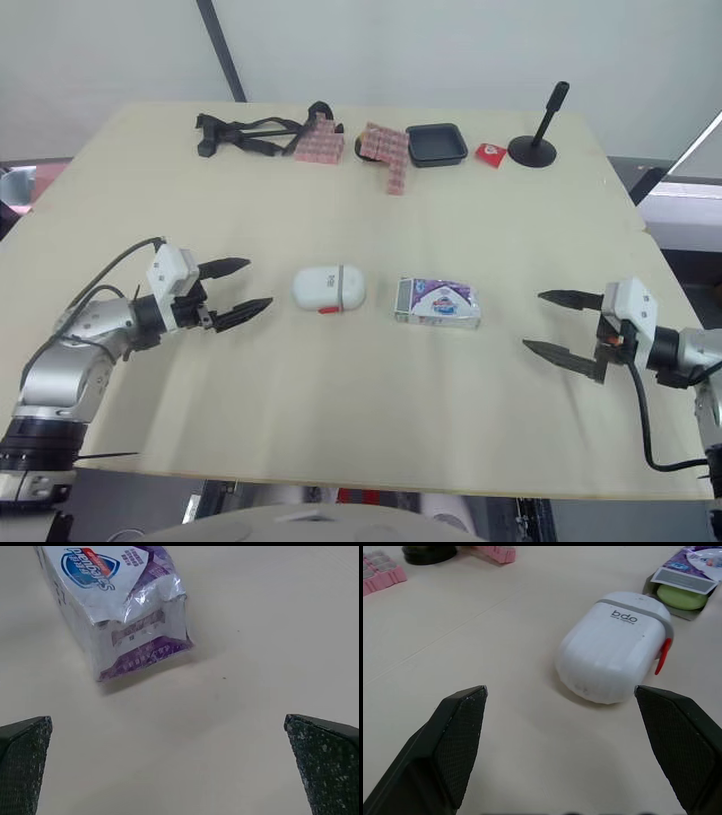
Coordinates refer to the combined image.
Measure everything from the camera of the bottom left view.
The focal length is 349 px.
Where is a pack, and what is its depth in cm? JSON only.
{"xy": [111, 590], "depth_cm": 15.9}
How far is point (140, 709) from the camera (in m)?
0.155
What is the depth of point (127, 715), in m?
0.153
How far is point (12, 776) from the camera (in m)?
0.073
